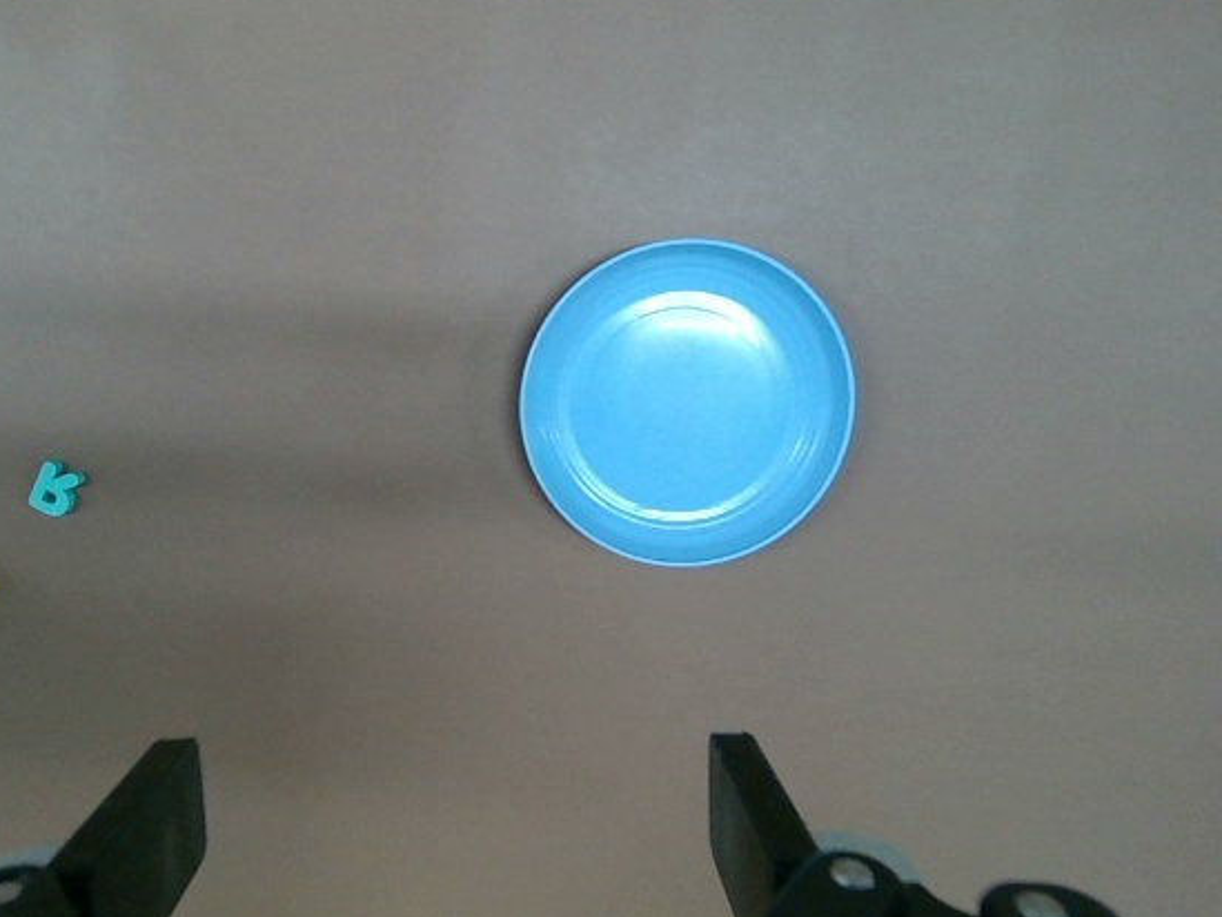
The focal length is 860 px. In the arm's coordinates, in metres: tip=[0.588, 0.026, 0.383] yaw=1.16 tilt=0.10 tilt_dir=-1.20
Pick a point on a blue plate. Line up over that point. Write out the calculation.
Blue plate: pixel (691, 386)
Going straight down, the gripper lands at: (532, 420)
Error right in the image ~ 0.096 m
Error up in the image ~ 0.018 m
Image right, in the arm's axes = (cos(yaw), sin(yaw)) = (cos(1.16), sin(1.16)) = (0.399, 0.917)
Image up, in the arm's axes = (-sin(yaw), cos(yaw)) = (-0.917, 0.399)
Move = error right * image right + error up * image up = 0.096 * (0.399, 0.917) + 0.018 * (-0.917, 0.399) = (0.022, 0.095) m
Goal = tip + move = (0.588, 0.026) + (0.022, 0.095) = (0.610, 0.121) m
Distance to move = sqrt(0.022**2 + 0.095**2) = 0.098 m
Lined up to begin with (within 0.02 m)? 0.098 >= 0.02, so no
